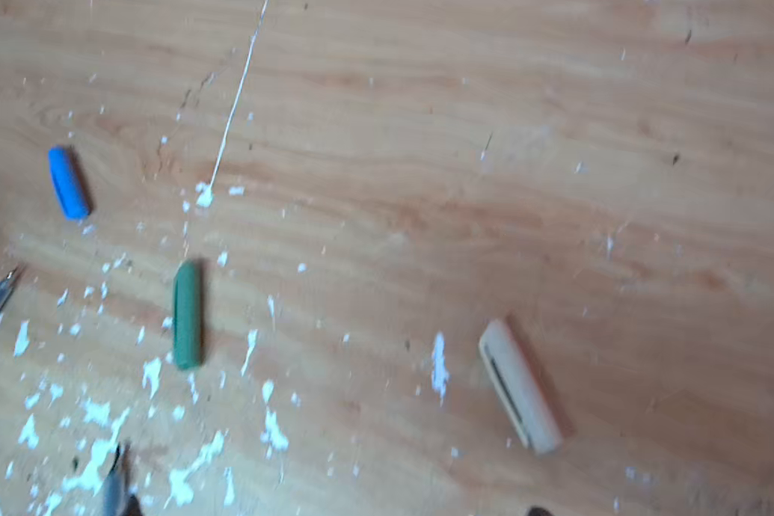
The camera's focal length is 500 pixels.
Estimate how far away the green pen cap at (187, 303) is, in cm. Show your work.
True size: about 6.0 cm
Endpoints: (187, 259), (187, 369)
Apparent size = 369 - 259 = 110 px
Depth = focal length * true size / apparent size = 500 * 6.0 / 110 = 27.3 cm
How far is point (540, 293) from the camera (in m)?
0.256
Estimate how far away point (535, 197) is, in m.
0.275
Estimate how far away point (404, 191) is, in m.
0.293
